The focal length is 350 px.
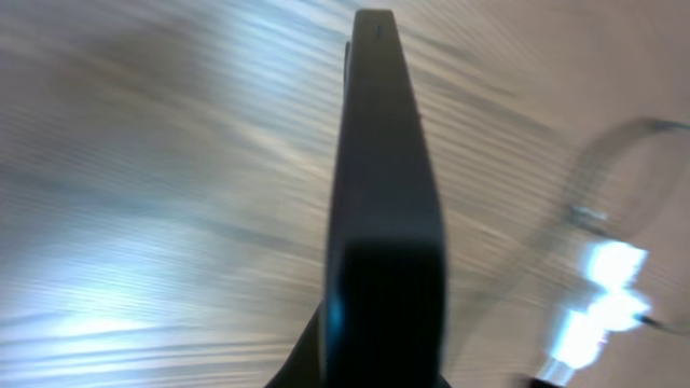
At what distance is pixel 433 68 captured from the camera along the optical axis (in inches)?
10.84

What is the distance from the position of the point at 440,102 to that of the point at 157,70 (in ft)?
0.679

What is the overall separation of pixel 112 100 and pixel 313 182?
136mm

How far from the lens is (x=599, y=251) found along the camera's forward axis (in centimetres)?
46.4

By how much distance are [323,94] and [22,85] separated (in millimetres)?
167

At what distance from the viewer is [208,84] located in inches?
8.45

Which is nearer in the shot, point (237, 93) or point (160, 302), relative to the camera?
point (237, 93)

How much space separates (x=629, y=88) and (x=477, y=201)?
22.5 centimetres

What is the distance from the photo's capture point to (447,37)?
270 millimetres

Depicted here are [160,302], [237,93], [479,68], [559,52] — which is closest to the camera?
[237,93]

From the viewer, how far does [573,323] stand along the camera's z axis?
1.644 feet

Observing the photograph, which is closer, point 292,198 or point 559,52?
point 292,198

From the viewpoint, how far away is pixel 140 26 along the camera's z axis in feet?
0.625

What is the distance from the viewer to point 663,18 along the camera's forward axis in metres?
0.367

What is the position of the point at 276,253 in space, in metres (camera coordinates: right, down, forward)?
(-0.055, 0.047, 0.279)

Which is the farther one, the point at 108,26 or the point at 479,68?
the point at 479,68

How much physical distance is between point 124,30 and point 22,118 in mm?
71

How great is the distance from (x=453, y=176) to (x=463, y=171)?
0.011m

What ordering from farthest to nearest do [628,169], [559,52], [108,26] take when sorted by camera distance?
[628,169], [559,52], [108,26]

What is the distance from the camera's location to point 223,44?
21.0cm

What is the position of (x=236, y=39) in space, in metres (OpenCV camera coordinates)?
(-0.067, -0.095, 0.212)

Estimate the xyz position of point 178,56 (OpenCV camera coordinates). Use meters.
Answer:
(-0.098, -0.080, 0.203)

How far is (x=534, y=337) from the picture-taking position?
1.664 feet
